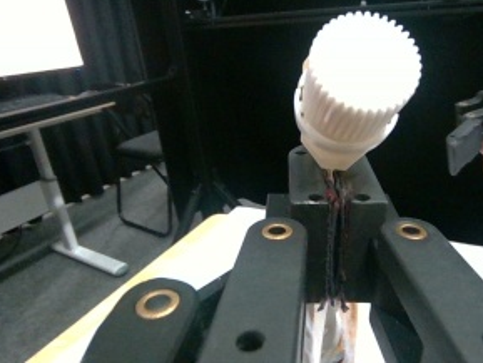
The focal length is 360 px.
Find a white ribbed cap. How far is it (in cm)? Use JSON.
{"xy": [361, 76], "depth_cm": 7.2}
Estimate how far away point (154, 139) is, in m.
1.890
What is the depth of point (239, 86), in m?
1.438
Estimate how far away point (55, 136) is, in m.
2.073
